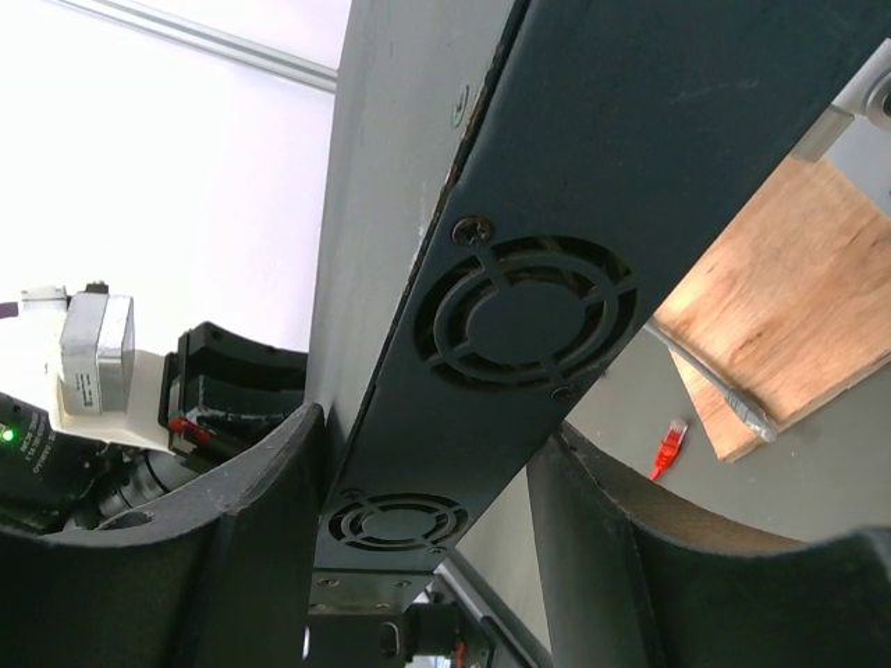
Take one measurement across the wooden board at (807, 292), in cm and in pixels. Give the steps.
Real span ≈ 13.4 cm
Endpoints: (733, 381), (877, 210)
Apparent span = √((877 − 733)² + (381 − 210)²) = 224 px
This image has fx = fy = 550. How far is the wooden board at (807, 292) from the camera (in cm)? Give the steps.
Depth = focal length × real span ÷ apparent span = 550 × 13.4 ÷ 224 = 32.9 cm
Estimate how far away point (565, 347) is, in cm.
9.5
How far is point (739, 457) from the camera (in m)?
0.379
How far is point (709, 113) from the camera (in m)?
0.063
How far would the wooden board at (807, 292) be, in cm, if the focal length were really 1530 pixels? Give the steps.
Depth = focal length × real span ÷ apparent span = 1530 × 13.4 ÷ 224 = 91.5 cm
